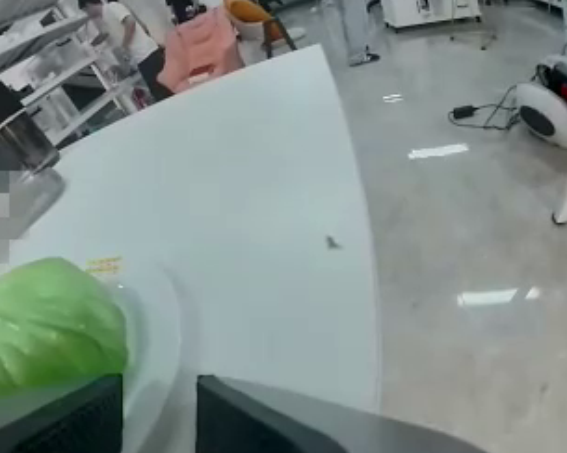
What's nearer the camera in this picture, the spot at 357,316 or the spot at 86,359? the spot at 86,359
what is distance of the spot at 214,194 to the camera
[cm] 21.1 centimetres
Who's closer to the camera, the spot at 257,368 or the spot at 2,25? the spot at 257,368
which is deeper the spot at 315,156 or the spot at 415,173 the spot at 415,173
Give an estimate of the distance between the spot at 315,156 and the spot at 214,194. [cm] 7.8 centimetres
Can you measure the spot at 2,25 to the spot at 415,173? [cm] 346.3 centimetres
